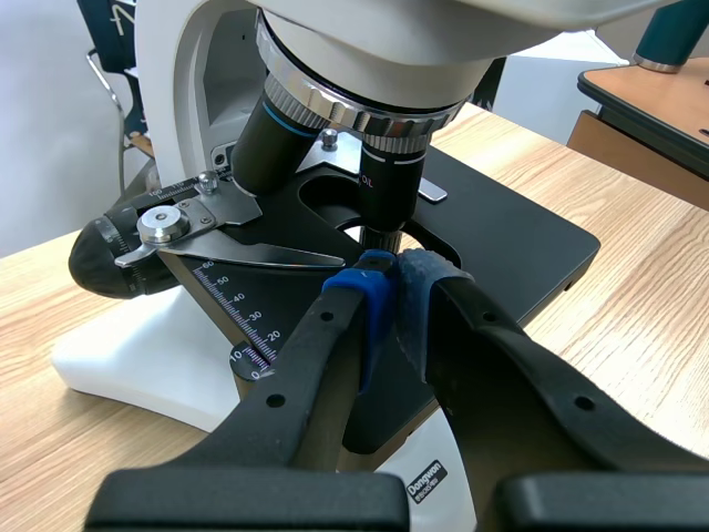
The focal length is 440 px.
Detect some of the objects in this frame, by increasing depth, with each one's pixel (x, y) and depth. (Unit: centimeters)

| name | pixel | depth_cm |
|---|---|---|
| white microscope | [258, 109] | 14.1 |
| dark green cup | [671, 36] | 87.8 |
| black chair | [110, 23] | 106.0 |

